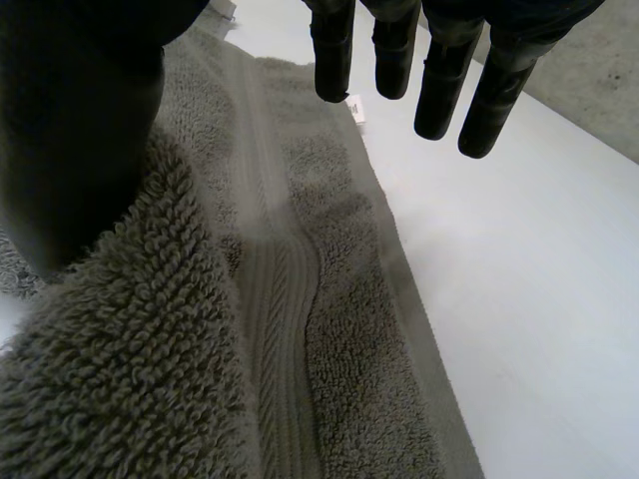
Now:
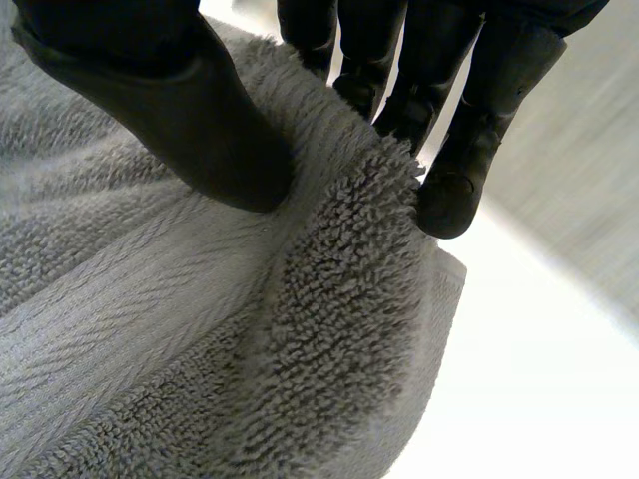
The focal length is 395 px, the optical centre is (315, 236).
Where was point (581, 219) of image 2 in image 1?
[603, 69]
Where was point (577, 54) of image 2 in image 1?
out of view
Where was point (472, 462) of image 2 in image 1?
[529, 244]
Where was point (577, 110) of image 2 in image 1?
out of view
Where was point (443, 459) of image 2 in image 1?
[508, 242]
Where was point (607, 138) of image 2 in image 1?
out of view
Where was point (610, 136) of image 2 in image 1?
out of view
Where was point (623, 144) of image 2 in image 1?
out of view
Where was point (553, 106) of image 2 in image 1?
out of view
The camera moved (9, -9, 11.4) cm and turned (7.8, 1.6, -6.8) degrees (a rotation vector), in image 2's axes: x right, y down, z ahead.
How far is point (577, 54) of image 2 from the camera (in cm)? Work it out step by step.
Same point in image 1: out of view, so can't triangulate
Estimated depth ≈ 45.3 cm
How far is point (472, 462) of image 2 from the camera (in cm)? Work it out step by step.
Same point in image 1: (529, 244)
Lens distortion: small
With the camera's turn undone = (529, 244) rotated by (-7.8, -1.6, 6.8) degrees = (513, 323)
Disparity in y = 323 − 462 = -139 px
Pixels from centre = 323 − 236 = 87 px
Depth = (focal length × move down − pixels from centre × move ahead) / disparity = (395 × (-9) − 87 × 11.4) / (-139) = (-3555 − 991.8) / (-139) = -4546.8 / (-139) = 32.7 cm
